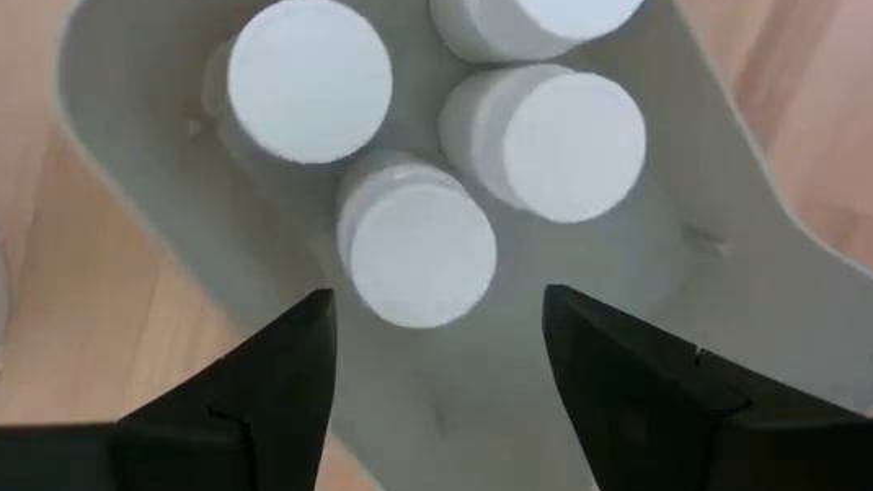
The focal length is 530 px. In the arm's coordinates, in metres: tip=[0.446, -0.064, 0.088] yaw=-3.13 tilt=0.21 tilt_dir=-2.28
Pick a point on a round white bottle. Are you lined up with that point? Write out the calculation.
Round white bottle: at (544, 139)
Going straight down, the gripper lands at: (413, 267)
Error right in the picture ~ 0.033 m
Error up in the picture ~ 0.032 m
Picture right, in the arm's axes = (cos(yaw), sin(yaw)) = (cos(-3.13), sin(-3.13)) = (-1.000, -0.012)
Picture up, in the arm's axes = (-sin(yaw), cos(yaw)) = (0.012, -1.000)
Move = error right * picture right + error up * picture up = 0.033 * (-1.000, -0.012) + 0.032 * (0.012, -1.000) = (-0.033, -0.032) m
Goal = tip + move = (0.446, -0.064) + (-0.033, -0.032) = (0.413, -0.096) m
Length of the move = sqrt((-0.033)**2 + (-0.032)**2) = 0.046 m
Lined up (within 0.02 m)? 0.046 >= 0.02, so no
